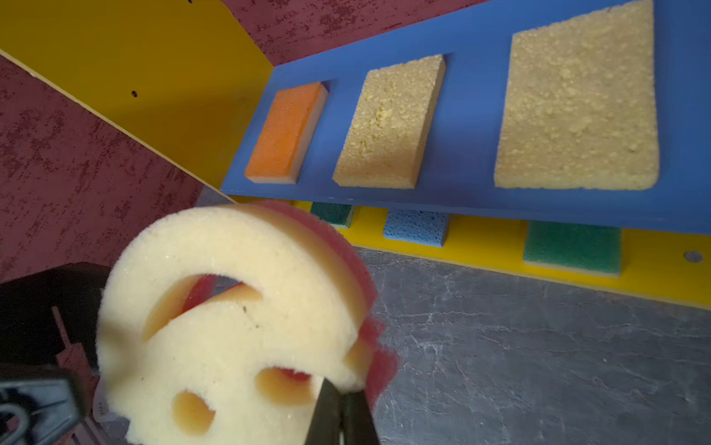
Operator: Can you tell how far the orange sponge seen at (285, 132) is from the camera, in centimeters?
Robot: Its depth is about 32.1 cm.
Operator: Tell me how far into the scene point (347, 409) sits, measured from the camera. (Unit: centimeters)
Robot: Somewhere near 7.6 cm.
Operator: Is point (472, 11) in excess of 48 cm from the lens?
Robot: nope
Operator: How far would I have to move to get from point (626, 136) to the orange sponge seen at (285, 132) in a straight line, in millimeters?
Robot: About 277 mm, straight-line.
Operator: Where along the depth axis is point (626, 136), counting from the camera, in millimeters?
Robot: Roughly 171 mm.
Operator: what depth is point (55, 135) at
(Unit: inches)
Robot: The depth is 19.7 in.
